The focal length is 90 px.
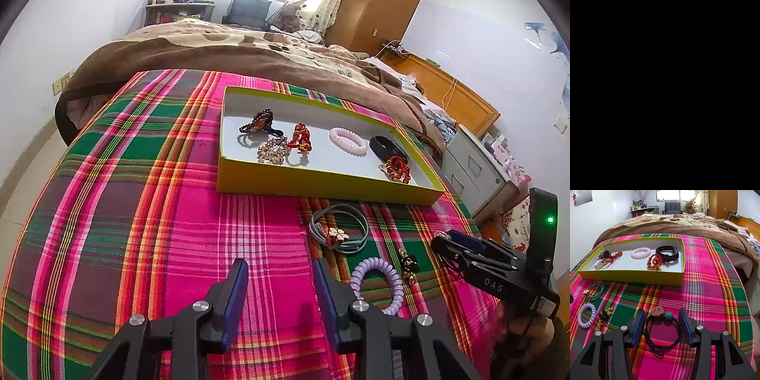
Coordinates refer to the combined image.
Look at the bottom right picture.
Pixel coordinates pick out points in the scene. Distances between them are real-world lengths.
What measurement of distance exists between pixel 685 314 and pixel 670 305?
3.6cm

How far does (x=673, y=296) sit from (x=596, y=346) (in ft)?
0.412

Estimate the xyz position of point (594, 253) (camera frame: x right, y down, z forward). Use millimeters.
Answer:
(-235, -107, 219)

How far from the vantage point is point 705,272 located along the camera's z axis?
18.0cm

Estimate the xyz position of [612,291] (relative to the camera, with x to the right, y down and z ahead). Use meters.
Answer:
(-0.101, 0.011, 0.153)

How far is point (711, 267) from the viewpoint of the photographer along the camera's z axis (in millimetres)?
192

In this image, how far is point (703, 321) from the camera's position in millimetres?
114

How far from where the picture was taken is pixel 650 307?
0.132 meters

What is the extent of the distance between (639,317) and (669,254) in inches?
6.99

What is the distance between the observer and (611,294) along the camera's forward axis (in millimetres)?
148

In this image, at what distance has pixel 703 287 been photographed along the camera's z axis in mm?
152

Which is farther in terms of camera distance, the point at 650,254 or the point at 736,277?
the point at 650,254

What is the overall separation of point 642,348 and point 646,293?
0.087 meters

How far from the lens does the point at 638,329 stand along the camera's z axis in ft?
0.259

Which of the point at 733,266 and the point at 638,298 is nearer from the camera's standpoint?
the point at 638,298

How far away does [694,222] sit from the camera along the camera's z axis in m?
0.815

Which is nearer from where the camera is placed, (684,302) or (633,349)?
(633,349)
